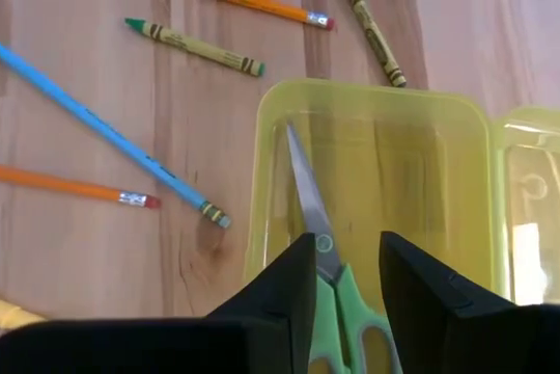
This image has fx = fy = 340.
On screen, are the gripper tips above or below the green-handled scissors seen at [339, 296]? above
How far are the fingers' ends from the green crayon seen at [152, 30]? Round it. 20 cm
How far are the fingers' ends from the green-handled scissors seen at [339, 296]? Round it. 11 cm
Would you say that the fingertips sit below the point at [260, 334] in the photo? no
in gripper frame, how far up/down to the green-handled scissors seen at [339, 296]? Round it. 8 cm down
